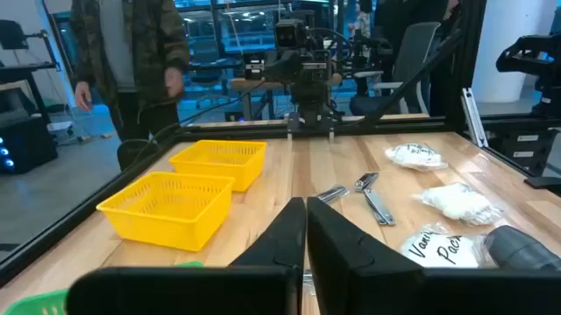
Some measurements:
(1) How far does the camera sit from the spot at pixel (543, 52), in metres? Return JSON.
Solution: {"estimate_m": 0.710}
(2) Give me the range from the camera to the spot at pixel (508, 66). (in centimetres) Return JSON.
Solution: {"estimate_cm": 76.6}
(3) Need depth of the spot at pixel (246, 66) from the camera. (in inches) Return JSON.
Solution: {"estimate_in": 23.5}
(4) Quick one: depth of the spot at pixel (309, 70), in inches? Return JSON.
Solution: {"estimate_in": 21.7}
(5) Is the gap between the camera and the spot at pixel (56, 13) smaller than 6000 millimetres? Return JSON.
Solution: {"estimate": true}
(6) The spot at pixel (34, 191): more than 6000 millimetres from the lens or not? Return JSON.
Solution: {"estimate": false}
